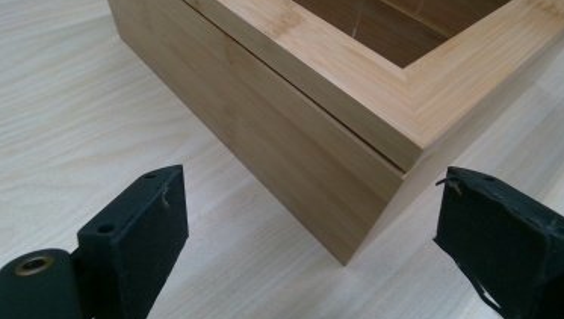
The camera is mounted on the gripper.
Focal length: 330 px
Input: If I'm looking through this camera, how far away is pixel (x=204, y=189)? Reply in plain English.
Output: Pixel (x=204, y=189) sits 176 millimetres from the camera.
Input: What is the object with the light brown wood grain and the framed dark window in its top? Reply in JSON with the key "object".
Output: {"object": "wooden box"}
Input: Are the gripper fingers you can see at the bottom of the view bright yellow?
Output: No, the gripper fingers in view are black.
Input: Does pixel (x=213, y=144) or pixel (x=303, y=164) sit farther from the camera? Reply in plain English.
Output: Of pixel (x=213, y=144) and pixel (x=303, y=164), the one with the larger depth is pixel (x=213, y=144).
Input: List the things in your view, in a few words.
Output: Wooden box, pale wood-grain surface, two gripper fingers
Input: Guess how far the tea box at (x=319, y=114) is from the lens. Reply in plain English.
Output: The camera sees the tea box at (x=319, y=114) at a depth of 114 millimetres.
